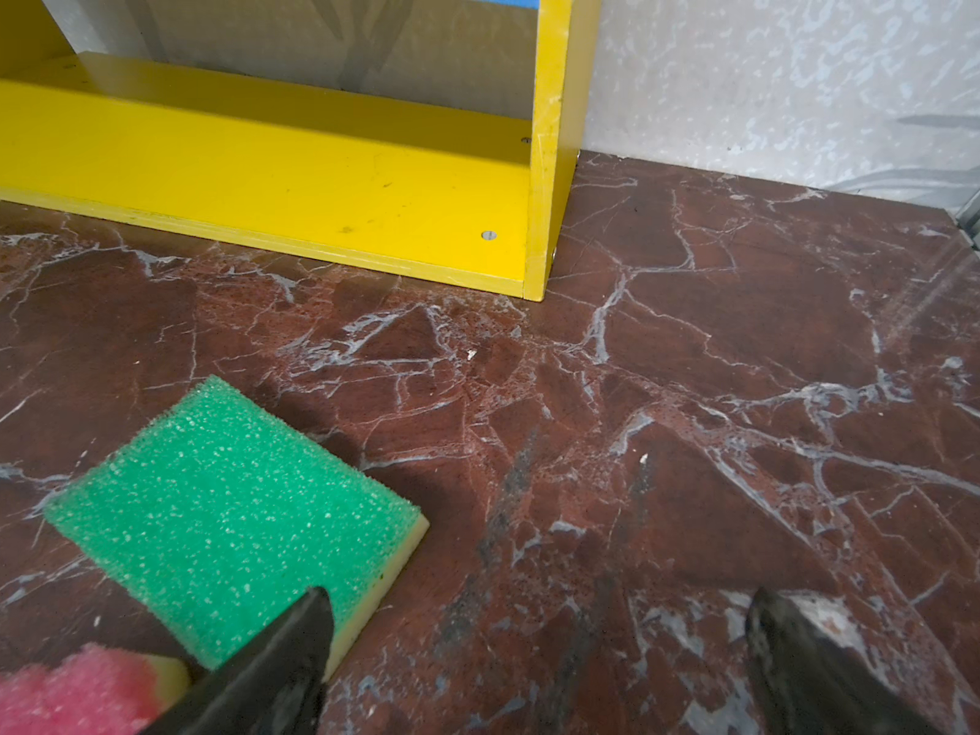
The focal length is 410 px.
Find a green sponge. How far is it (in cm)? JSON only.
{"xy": [228, 509], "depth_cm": 15.1}
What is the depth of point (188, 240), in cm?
26.6
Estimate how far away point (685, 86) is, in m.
0.36
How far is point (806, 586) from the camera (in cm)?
16.8
